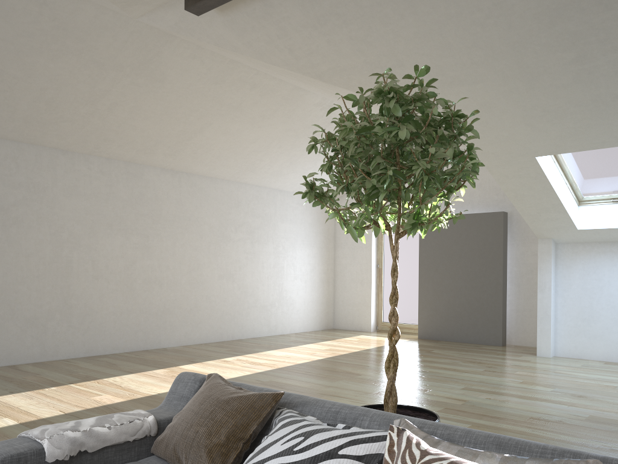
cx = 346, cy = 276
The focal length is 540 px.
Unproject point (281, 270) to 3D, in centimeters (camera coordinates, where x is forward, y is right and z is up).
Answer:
(1028, -124, 11)

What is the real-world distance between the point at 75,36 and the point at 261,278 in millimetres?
5254

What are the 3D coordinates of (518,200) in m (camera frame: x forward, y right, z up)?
(6.93, 2.23, 0.98)

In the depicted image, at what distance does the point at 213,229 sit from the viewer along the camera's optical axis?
355 inches

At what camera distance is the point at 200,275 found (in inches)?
347

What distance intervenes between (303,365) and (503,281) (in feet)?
13.0

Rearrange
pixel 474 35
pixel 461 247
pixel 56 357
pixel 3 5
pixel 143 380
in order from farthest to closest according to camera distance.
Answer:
pixel 461 247 > pixel 56 357 > pixel 143 380 > pixel 3 5 > pixel 474 35

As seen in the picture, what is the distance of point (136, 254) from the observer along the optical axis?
7918 mm

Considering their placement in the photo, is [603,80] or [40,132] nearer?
[603,80]

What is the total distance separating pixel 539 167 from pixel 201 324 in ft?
18.8

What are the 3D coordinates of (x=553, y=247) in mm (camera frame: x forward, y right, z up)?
(7758, 2999, 421)

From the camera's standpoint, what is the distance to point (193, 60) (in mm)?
6146

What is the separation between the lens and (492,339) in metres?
9.00

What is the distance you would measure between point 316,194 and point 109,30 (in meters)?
4.37

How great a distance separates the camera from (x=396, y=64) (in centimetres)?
506

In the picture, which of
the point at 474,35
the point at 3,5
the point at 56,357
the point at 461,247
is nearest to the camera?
the point at 474,35

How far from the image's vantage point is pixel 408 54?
4.89 meters

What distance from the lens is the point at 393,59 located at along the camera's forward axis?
197 inches

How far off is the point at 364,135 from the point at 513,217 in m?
7.68

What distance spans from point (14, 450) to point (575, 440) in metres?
3.46

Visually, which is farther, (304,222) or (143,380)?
(304,222)

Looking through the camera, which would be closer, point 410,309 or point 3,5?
point 3,5

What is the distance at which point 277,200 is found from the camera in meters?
10.2
